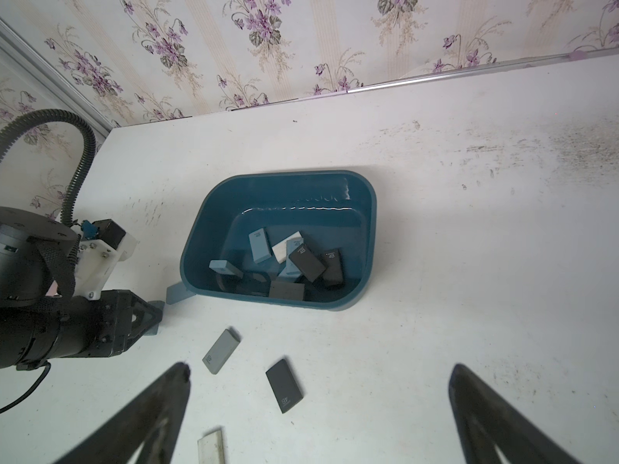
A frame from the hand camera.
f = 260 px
Left or right: which way must the jaws travel to line up with the storage box @ [213, 217]? Answer: left
